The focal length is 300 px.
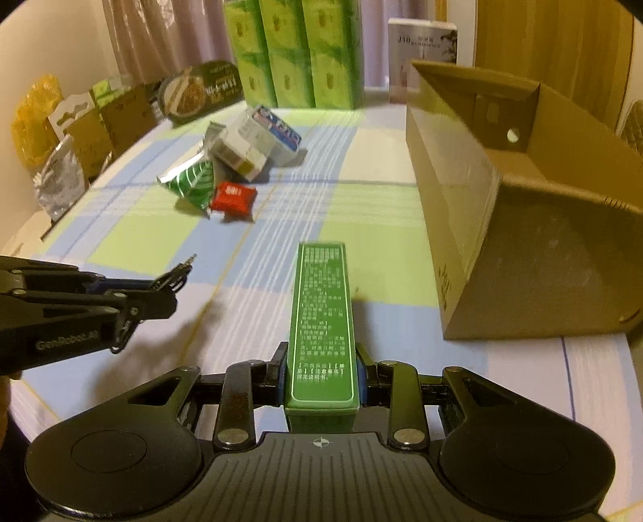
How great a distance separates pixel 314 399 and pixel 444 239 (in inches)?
6.39

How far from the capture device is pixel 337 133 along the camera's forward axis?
443 mm

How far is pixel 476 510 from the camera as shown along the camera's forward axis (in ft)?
0.112

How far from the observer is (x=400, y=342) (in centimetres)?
20.6

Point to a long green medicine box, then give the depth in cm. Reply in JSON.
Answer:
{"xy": [322, 317], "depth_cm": 11.4}

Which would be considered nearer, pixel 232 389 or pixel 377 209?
pixel 232 389

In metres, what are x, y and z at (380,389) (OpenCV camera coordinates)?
(0.020, 0.037, 0.093)

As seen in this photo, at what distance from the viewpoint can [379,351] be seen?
0.203 meters

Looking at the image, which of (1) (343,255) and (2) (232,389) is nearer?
(2) (232,389)

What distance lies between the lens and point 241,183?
1.215 ft

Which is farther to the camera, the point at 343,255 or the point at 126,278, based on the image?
the point at 126,278

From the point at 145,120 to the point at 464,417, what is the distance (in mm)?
1607

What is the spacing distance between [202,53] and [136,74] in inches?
21.83

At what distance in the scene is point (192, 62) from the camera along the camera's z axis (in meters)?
1.264

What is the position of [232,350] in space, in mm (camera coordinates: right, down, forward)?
(-65, 54, 212)

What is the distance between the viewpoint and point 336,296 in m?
0.121

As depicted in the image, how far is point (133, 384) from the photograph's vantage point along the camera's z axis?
0.196 meters

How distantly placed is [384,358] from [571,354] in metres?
0.160
